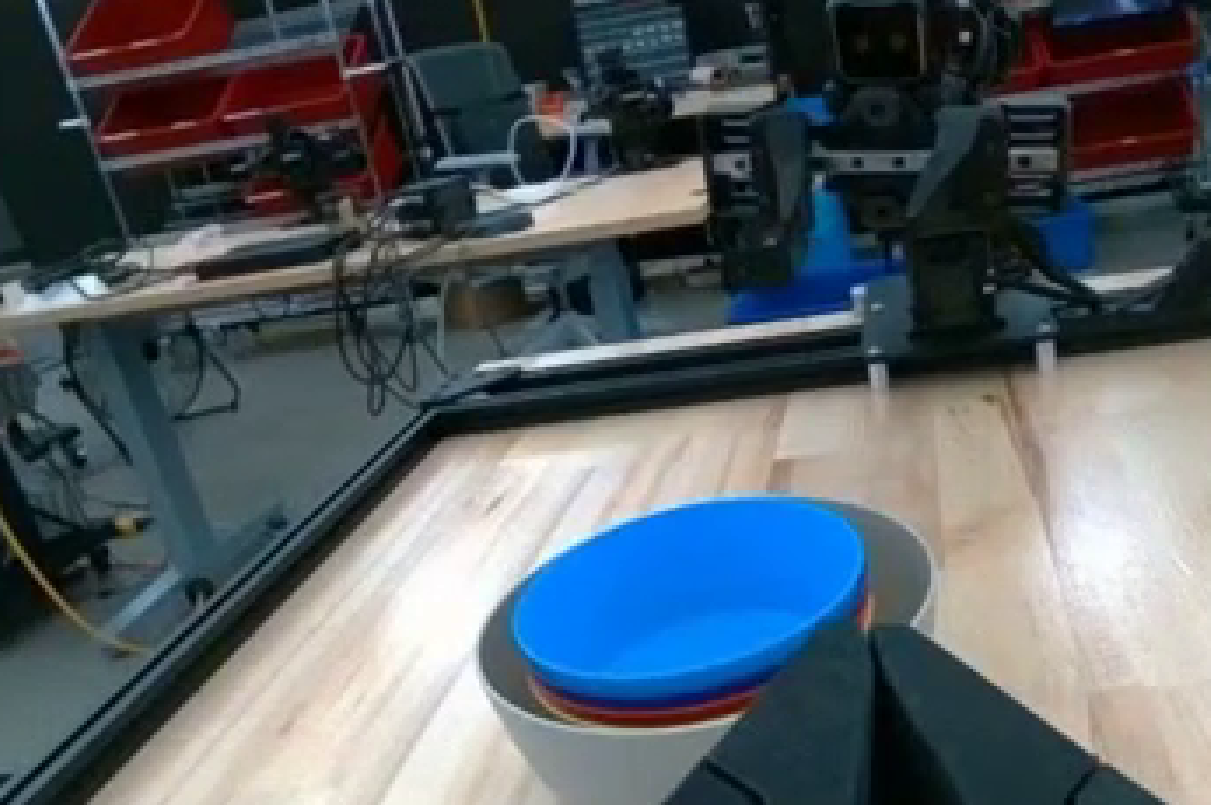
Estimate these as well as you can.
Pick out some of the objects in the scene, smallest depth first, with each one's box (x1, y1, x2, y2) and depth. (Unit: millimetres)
blue bowl: [511, 497, 864, 710], 416 mm
red plastic bin: [1071, 80, 1200, 172], 3613 mm
red plastic bin: [220, 35, 385, 136], 4367 mm
red plastic bin: [98, 77, 228, 158], 4483 mm

